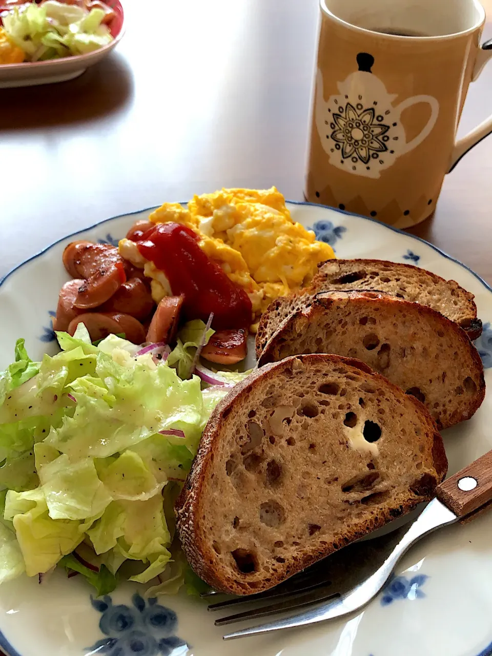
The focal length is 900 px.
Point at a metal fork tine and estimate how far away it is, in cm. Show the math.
Pixel: (278, 607)
Edge pixels: (215, 623), (339, 593)
Size in the image = √((339 - 215)² + (623 - 593)²) = 128 px
Real size ≈ 4.5 cm
Depth = focal length · real size / size in the image = 900 · 4.5 / 128 = 31.6 cm
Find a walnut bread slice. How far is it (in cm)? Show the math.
Pixel: (303, 470)
Edge pixels: (183, 547), (415, 400)
Size in the image = √((415 - 183)² + (547 - 400)²) = 275 px
Real size ≈ 10.4 cm
Depth = focal length · real size / size in the image = 900 · 10.4 / 275 = 34.0 cm
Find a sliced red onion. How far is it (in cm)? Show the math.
Pixel: (202, 341)
Edge pixels: (191, 371), (212, 312)
Size in the image = √((212 - 191)² + (371 - 312)²) = 63 px
Real size ≈ 2.9 cm
Depth = focal length · real size / size in the image = 900 · 2.9 / 63 = 41.4 cm
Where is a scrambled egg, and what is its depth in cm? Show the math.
Pixel: (243, 242)
Edge pixels: (121, 240), (334, 255)
Size in the image = √((334 - 121)² + (255 - 240)²) = 214 px
Real size ≈ 10.2 cm
Depth = focal length · real size / size in the image = 900 · 10.2 / 214 = 42.9 cm
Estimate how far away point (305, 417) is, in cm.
34.6
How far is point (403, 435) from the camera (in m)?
0.35
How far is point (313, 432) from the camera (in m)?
0.34
